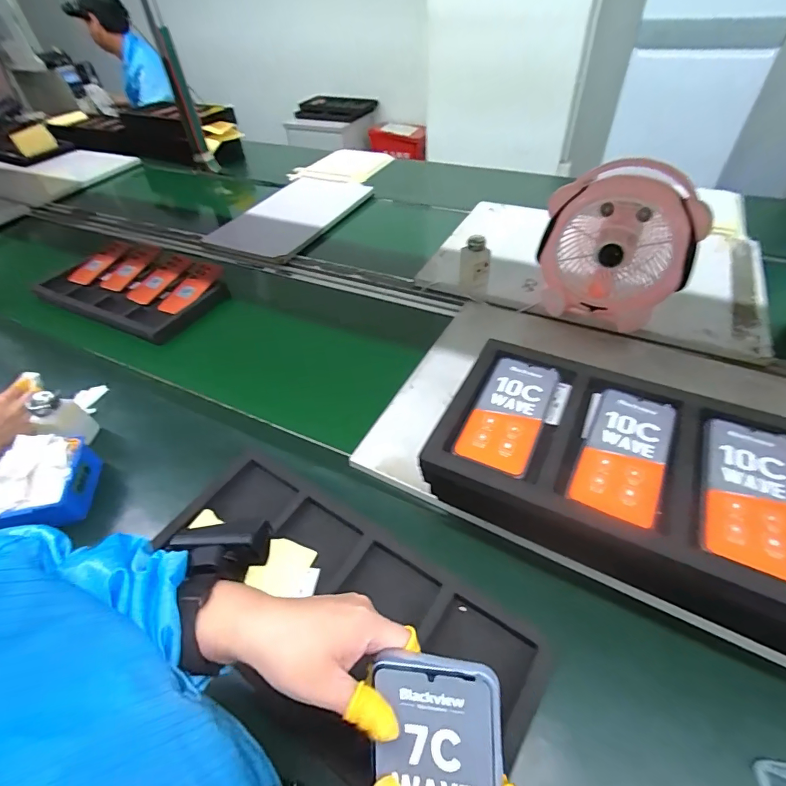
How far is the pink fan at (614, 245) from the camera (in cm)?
75.7
